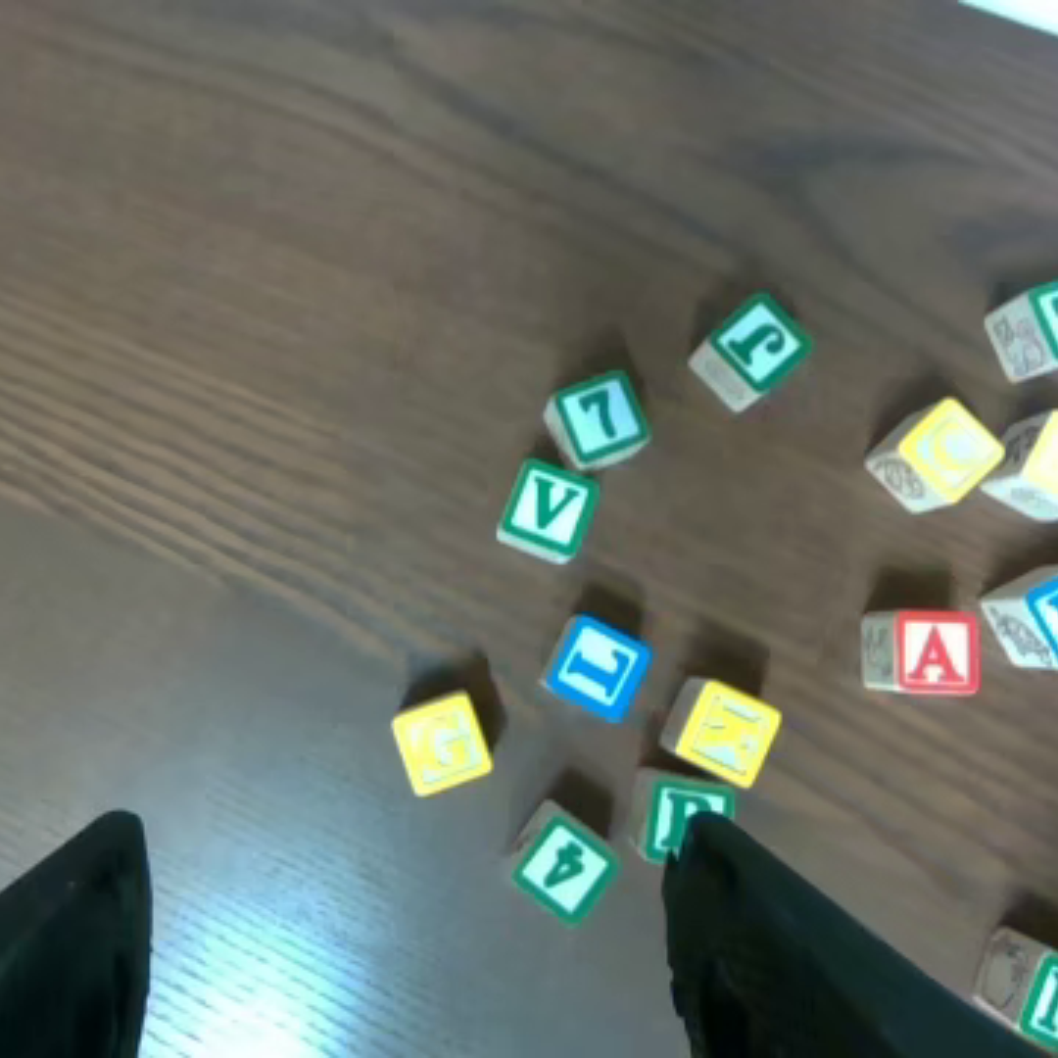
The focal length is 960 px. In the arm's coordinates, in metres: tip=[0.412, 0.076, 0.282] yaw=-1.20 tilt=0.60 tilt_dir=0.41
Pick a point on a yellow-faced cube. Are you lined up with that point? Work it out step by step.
Yellow-faced cube: at (436, 730)
Spot straight below the gripper: (416, 720)
Gap right in the picture ≈ 0.007 m
Gap up in the picture ≈ -0.003 m
Picture right, in the arm's axes = (cos(yaw), sin(yaw)) = (cos(-1.20), sin(-1.20)) = (0.362, -0.932)
Picture up, in the arm's axes = (-sin(yaw), cos(yaw)) = (0.932, 0.362)
Move = gap right * picture right + gap up * picture up = 0.007 * (0.362, -0.932) + (-0.003) * (0.932, 0.362) = (0.000, -0.008) m
New position = tip + move = (0.412, 0.076) + (0.000, -0.008) = (0.412, 0.068) m
Length of the move = sqrt(0.000^2 + (-0.008)^2) = 0.008 m
Lined up (within 0.02 m)? 0.008 < 0.02, so yes
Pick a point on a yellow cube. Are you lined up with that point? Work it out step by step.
Yellow cube: at (724, 724)
Spot straight below the gripper: (416, 720)
Gap right in the picture ≈ 0.112 m
Gap up in the picture ≈ 0.001 m
Picture right, in the arm's axes = (cos(yaw), sin(yaw)) = (cos(-1.20), sin(-1.20)) = (0.362, -0.932)
Picture up, in the arm's axes = (-sin(yaw), cos(yaw)) = (0.932, 0.362)
Move = gap right * picture right + gap up * picture up = 0.112 * (0.362, -0.932) + 0.001 * (0.932, 0.362) = (0.041, -0.104) m
New position = tip + move = (0.412, 0.076) + (0.041, -0.104) = (0.453, -0.028) m
Length of the move = sqrt(0.041^2 + (-0.104)^2) = 0.112 m
Lined up (within 0.02 m)? 0.112 >= 0.02, so no
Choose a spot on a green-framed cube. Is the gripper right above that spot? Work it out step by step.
Green-framed cube: at (592, 412)
Spot straight below the gripper: (416, 720)
Gap right in the picture ≈ 0.066 m
Gap up in the picture ≈ 0.116 m
Picture right, in the arm's axes = (cos(yaw), sin(yaw)) = (cos(-1.20), sin(-1.20)) = (0.362, -0.932)
Picture up, in the arm's axes = (-sin(yaw), cos(yaw)) = (0.932, 0.362)
Move = gap right * picture right + gap up * picture up = 0.066 * (0.362, -0.932) + 0.116 * (0.932, 0.362) = (0.132, -0.020) m
New position = tip + move = (0.412, 0.076) + (0.132, -0.020) = (0.544, 0.056) m
Length of the move = sqrt(0.132^2 + (-0.020)^2) = 0.134 m
Lined up (within 0.02 m)? 0.134 >= 0.02, so no
